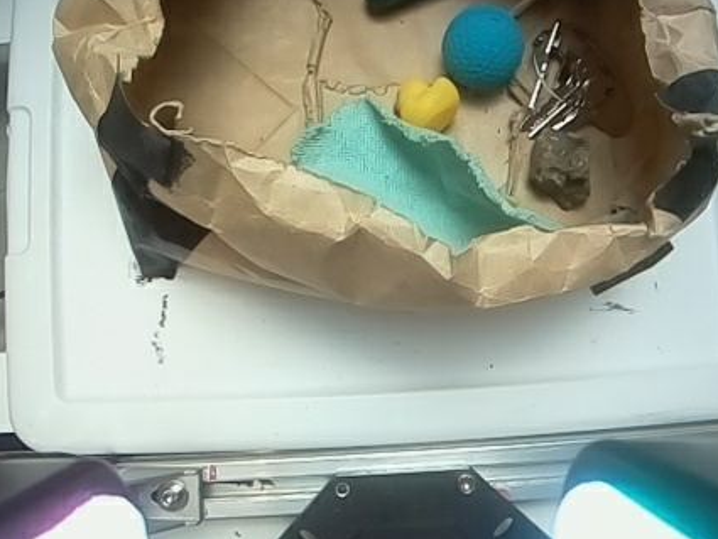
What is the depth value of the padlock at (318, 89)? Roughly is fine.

This image doesn't seem to have a padlock in it.

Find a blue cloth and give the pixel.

(402, 171)

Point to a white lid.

(394, 364)

